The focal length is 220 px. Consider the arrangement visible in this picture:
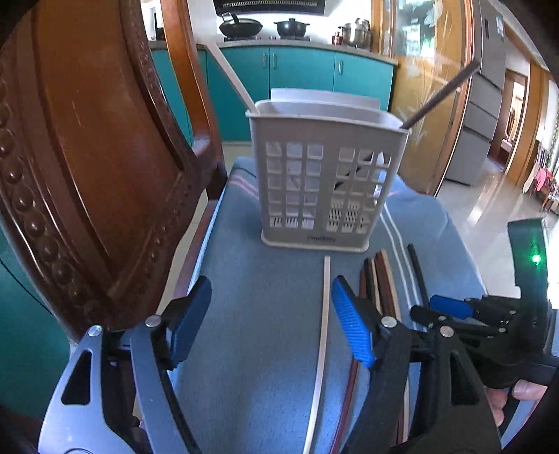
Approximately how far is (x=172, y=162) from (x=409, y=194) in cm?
34.2

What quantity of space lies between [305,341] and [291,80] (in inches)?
55.29

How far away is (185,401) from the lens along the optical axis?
0.395ft

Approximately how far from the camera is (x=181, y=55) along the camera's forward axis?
18.7cm

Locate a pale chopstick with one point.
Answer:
(231,77)

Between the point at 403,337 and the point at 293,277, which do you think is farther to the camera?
the point at 293,277

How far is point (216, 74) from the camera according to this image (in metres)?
1.11

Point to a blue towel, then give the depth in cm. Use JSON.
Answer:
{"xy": [266, 314], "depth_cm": 18.8}

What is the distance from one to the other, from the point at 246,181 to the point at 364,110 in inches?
7.71

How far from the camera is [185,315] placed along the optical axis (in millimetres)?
77

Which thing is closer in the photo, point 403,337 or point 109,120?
point 403,337

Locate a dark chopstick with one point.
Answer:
[440,94]

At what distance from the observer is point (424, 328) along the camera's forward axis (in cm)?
16.0

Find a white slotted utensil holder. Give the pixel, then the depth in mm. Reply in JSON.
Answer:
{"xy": [325, 182], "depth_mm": 191}

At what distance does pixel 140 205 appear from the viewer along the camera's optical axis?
0.14 meters

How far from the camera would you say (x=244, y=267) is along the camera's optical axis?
0.23m

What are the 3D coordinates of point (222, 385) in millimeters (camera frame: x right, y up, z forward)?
(-38, -130, 136)

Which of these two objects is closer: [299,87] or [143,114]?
[143,114]

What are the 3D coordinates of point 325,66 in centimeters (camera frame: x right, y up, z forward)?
(34.9, 98.9, 103.5)

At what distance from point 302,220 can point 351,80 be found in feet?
4.40

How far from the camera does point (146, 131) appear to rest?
13.9 centimetres
